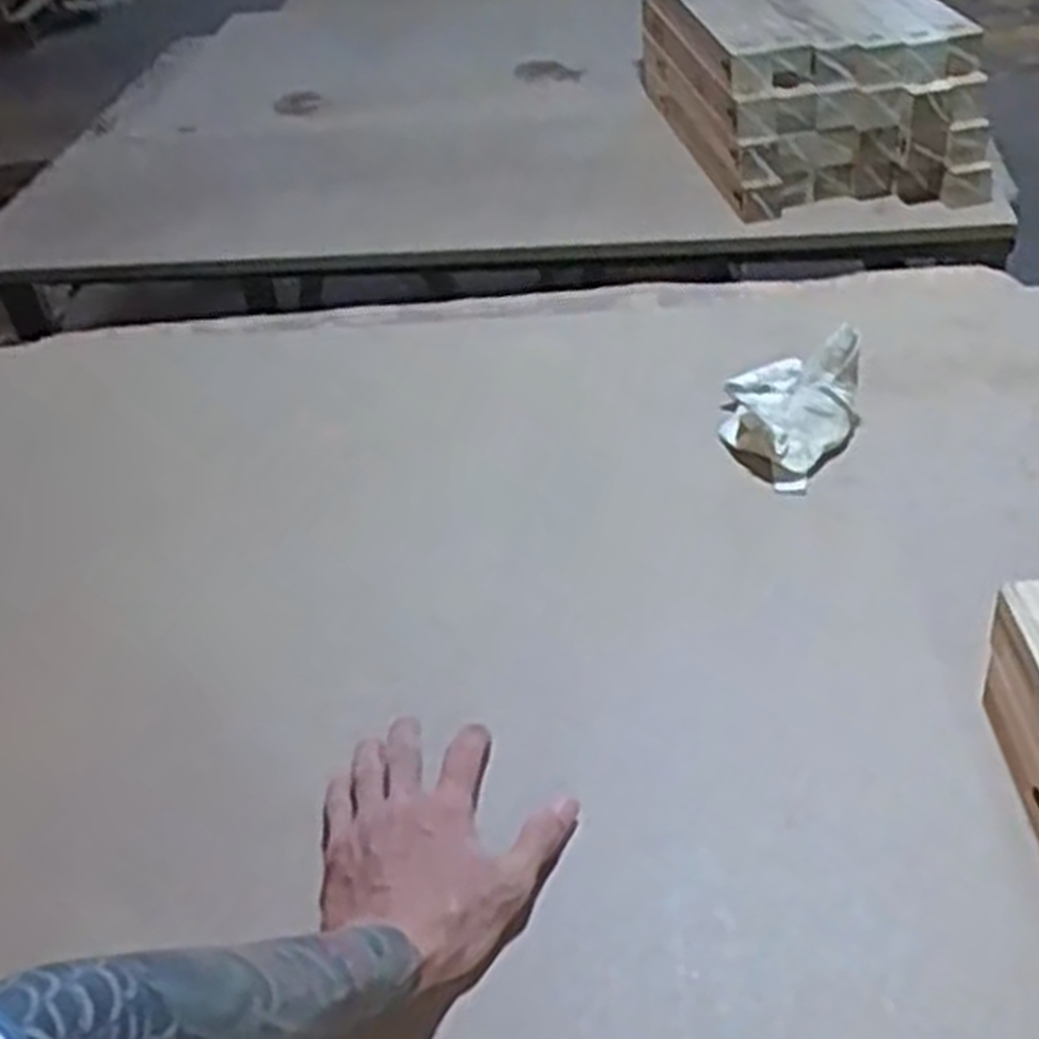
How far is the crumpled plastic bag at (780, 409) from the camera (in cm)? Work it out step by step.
Edge pixels: (850, 326), (775, 490)
True span ≈ 13.4 cm
Apparent span = √((850 − 775)² + (490 − 326)²) = 180 px
Focal length ≈ 1200 px
Distance from the camera = focal length × true span / apparent span = 1200 × 13.4 / 180 = 89.3 cm
